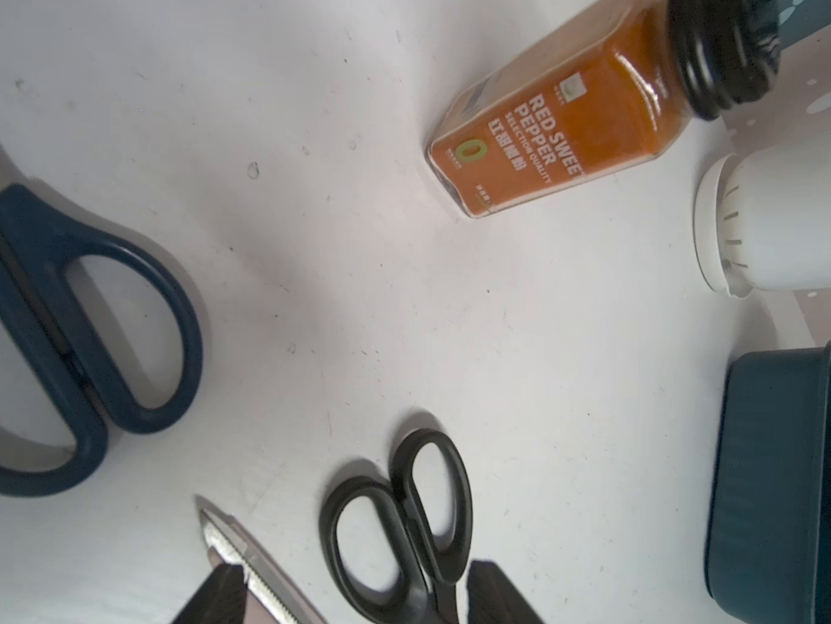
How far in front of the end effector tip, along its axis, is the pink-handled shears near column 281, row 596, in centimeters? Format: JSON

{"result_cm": 3.1}

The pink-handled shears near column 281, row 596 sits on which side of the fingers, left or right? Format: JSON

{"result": "left"}

